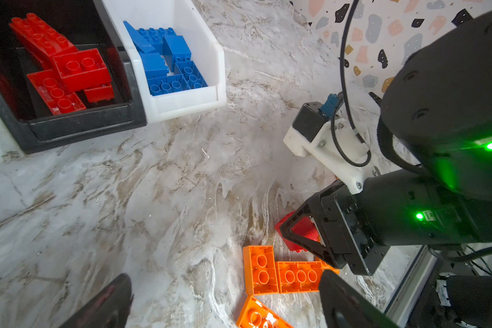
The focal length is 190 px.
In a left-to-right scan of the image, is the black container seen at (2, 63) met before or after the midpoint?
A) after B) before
B)
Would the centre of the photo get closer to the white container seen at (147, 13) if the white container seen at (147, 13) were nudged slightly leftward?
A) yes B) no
B)
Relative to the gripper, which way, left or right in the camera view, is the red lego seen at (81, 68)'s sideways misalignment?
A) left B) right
A)
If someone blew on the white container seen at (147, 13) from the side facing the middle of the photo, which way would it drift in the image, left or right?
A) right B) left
B)
